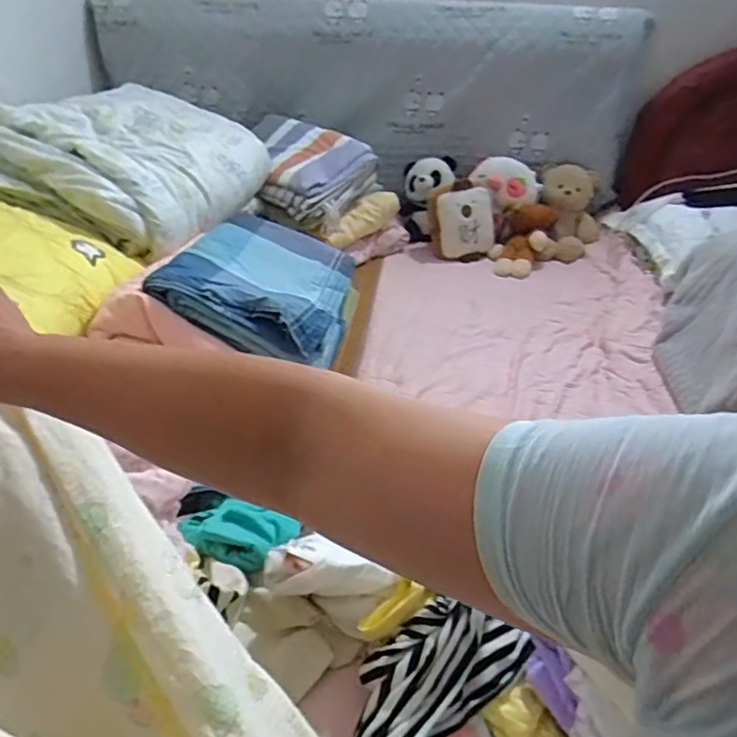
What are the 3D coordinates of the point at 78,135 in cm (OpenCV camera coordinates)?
(-51.6, -41.5, 107.4)

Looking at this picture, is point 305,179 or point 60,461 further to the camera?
point 305,179

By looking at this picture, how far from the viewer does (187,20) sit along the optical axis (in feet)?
4.846

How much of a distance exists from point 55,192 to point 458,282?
35.32 inches

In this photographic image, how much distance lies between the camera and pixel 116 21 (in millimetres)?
1531

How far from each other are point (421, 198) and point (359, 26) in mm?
466

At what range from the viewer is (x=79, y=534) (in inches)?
18.37

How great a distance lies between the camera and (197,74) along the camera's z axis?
1.586 meters

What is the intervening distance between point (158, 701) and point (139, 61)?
5.300 ft

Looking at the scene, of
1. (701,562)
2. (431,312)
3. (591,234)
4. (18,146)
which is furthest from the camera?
(591,234)

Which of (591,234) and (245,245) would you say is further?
(591,234)

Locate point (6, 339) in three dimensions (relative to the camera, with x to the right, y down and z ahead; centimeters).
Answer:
(-23.5, -1.9, 39.4)

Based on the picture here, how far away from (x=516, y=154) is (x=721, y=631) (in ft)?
5.782

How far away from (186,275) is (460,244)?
948 millimetres

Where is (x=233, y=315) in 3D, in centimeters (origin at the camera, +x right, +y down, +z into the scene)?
(-19.3, -7.6, 87.4)

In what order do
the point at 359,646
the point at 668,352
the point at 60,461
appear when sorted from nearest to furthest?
the point at 60,461, the point at 359,646, the point at 668,352

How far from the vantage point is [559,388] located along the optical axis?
1.163 m

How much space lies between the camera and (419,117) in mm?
1796

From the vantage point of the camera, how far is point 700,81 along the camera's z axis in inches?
60.22

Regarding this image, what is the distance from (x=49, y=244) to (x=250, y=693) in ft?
2.299

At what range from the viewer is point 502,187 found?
167.3 centimetres

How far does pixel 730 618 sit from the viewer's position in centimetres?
19.1

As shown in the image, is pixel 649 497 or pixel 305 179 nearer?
pixel 649 497
